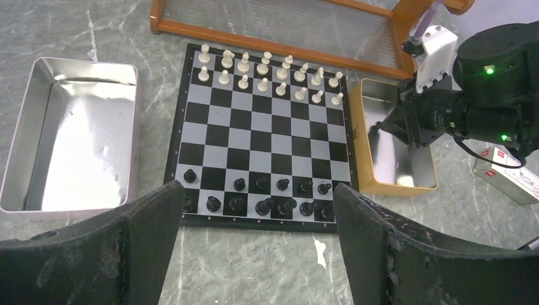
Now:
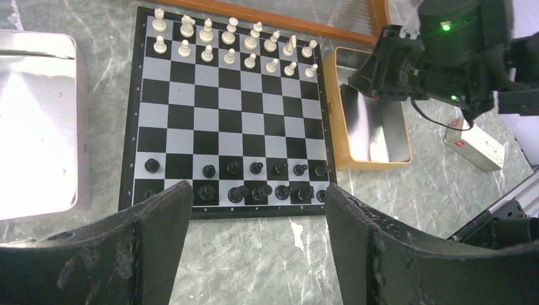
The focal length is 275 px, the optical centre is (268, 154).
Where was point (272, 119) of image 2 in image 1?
[299, 141]
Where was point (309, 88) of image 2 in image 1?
[335, 114]
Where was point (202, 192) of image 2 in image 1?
[232, 203]
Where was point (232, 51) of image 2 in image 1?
[265, 80]
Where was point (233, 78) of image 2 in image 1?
[265, 104]
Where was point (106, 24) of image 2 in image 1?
[161, 57]
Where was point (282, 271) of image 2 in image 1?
[304, 287]
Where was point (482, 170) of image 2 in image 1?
[519, 203]
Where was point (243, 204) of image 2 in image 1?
[269, 217]
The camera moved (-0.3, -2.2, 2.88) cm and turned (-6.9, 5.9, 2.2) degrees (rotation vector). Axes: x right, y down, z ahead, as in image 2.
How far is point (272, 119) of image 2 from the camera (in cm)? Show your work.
Same point in image 1: (299, 141)
Lens distortion: small
Corrected for the turn = (299, 141) rotated by (6.9, -5.9, -2.2) degrees = (270, 107)
Parallax in y = 107 - 119 = -12 px
Pixels from centre = 107 - 154 = -47 px
Depth = (focal length * move down - pixels from centre * move ahead) / parallax = (275 * (-2.2) - (-47) * 2.88) / (-12) = (-605 - (-135.36)) / (-12) = -469.64 / (-12) = 39.1 cm
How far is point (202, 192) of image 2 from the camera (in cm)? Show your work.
Same point in image 1: (232, 203)
Lens distortion: small
Corrected for the turn = (232, 203) rotated by (6.9, -5.9, -2.2) degrees = (205, 172)
Parallax in y = 172 - 192 = -20 px
Pixels from centre = 172 - 154 = 18 px
Depth = (focal length * move down - pixels from centre * move ahead) / parallax = (275 * (-2.2) - 18 * 2.88) / (-20) = (-605 - 51.84) / (-20) = -656.84 / (-20) = 32.8 cm
